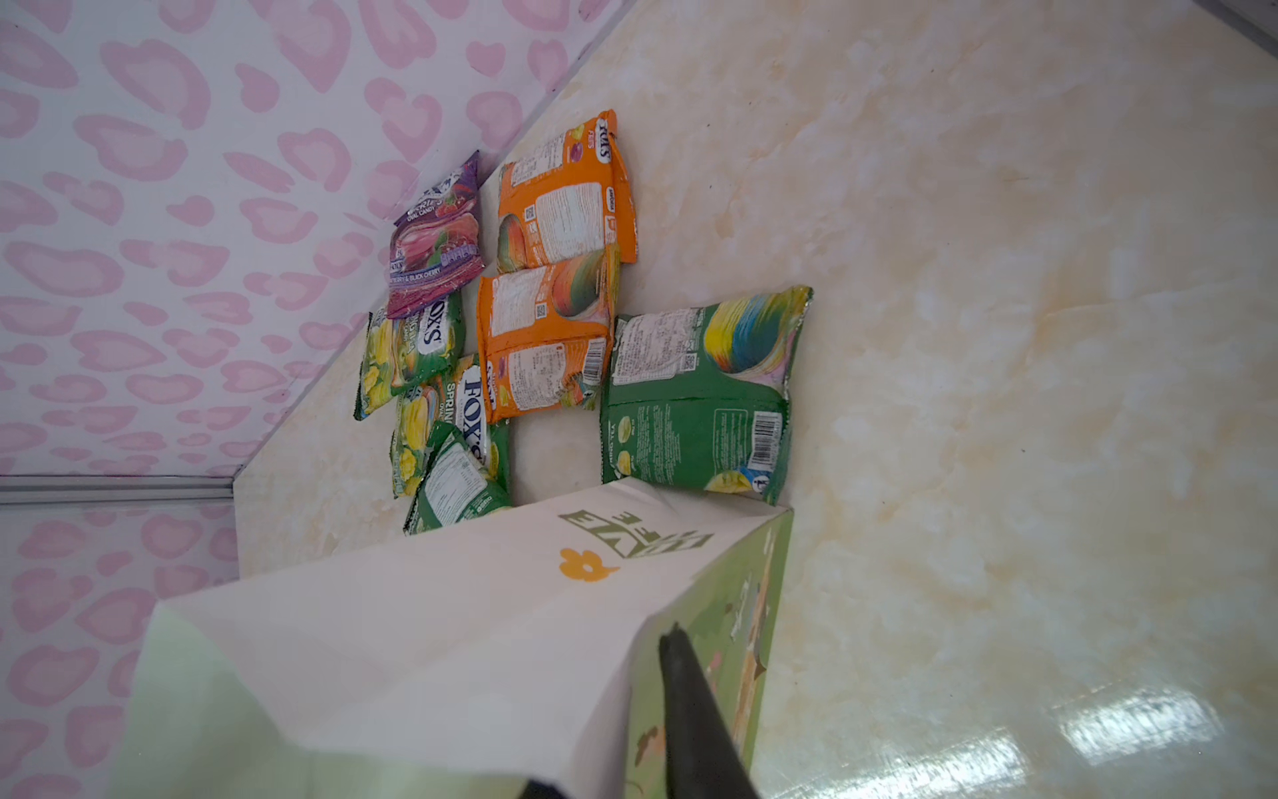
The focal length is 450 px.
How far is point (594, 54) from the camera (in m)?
0.440
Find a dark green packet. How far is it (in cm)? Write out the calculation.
Location: (694, 420)
Edges: (686, 487), (713, 305)
Apparent span = √((713 − 686)² + (487 − 305)²) = 184 px
True span ≈ 11.6 cm
Distance = focal length × true span / apparent span = 450 × 11.6 / 184 = 28.4 cm
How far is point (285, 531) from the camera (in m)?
0.642
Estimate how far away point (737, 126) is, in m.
0.349
